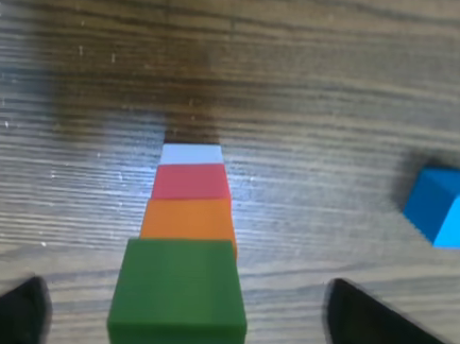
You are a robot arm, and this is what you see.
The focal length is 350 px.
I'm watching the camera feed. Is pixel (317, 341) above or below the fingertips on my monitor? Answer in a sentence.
In the camera image, pixel (317, 341) is below the fingertips.
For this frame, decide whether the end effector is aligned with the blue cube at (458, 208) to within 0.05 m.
No
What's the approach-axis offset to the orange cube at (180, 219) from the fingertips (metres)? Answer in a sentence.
In the gripper's forward direction, the gap from the tips to the orange cube at (180, 219) measures 0.011 m.
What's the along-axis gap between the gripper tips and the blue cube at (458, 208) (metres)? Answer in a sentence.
The blue cube at (458, 208) lies ahead of the gripper tips, along the gripper axis, by 0.050 m.
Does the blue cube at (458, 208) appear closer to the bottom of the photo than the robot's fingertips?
No.
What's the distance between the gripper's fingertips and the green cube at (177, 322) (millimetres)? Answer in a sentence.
The green cube at (177, 322) is located 37 mm from the end effector's fingertips.
